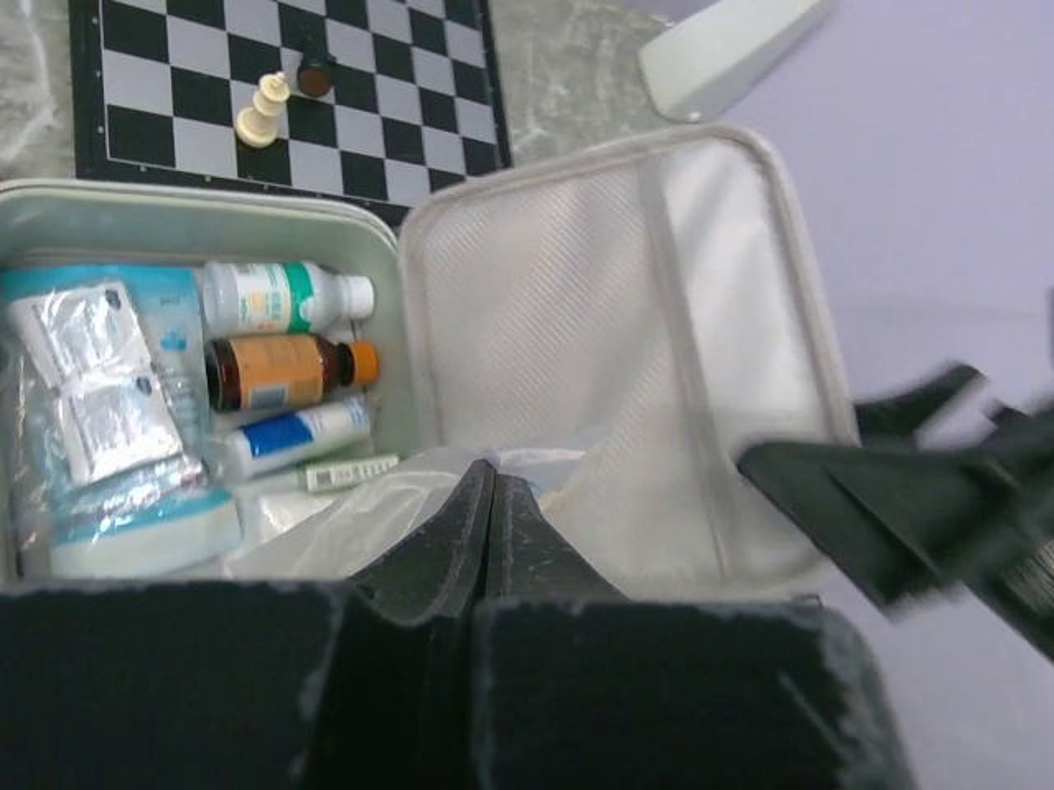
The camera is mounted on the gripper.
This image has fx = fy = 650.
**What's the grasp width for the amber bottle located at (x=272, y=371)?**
4.3 centimetres

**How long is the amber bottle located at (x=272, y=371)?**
10.1 centimetres

